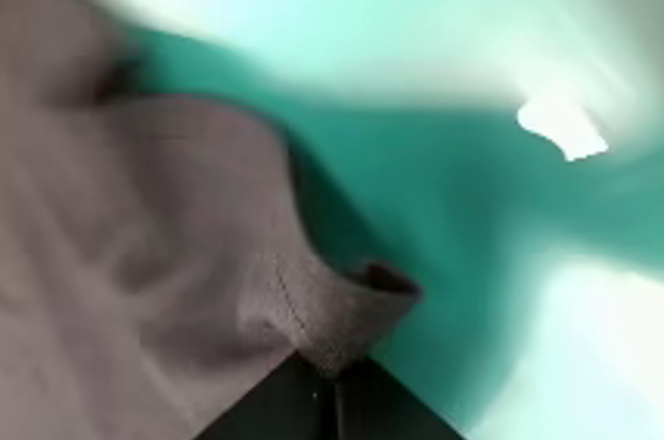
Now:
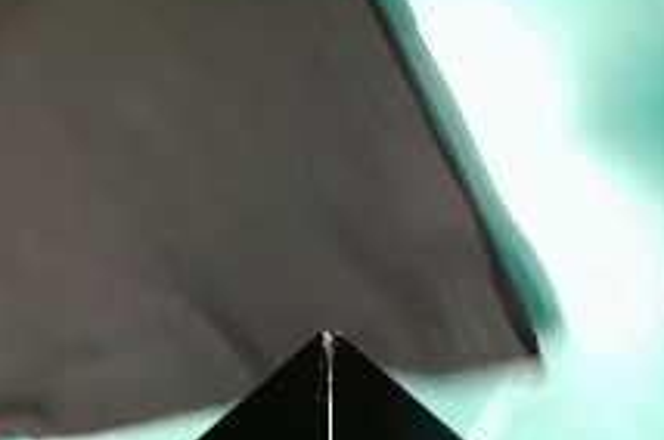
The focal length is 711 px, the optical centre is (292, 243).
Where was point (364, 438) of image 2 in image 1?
on the gripper
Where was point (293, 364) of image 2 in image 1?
on the gripper
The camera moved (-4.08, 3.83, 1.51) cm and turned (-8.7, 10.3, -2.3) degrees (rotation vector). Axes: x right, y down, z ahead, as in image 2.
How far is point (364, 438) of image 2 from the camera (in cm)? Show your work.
In image 1: it moves with the camera, so can't triangulate
Depth ~ 11.3 cm
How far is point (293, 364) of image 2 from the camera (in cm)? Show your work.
In image 1: it moves with the camera, so can't triangulate
Depth ~ 14.5 cm
